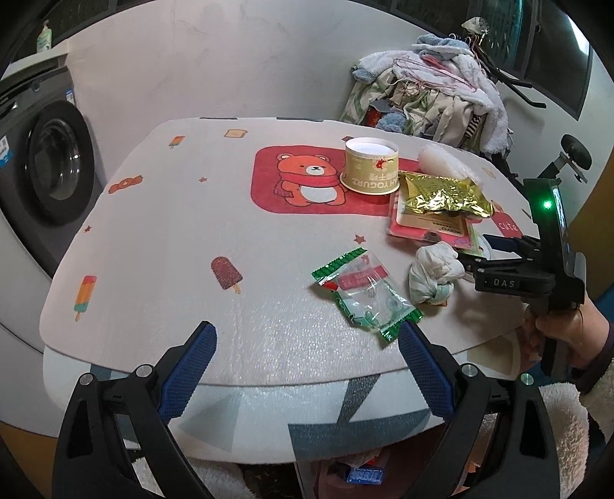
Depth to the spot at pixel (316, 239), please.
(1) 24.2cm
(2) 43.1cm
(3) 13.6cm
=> 1
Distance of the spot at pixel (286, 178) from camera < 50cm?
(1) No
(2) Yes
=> 2
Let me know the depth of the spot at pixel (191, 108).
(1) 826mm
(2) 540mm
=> 1
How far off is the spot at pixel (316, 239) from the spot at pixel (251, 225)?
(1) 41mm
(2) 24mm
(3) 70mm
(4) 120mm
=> 3
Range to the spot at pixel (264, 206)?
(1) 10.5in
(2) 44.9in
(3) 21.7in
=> 1
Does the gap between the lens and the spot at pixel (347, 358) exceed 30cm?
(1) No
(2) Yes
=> 1
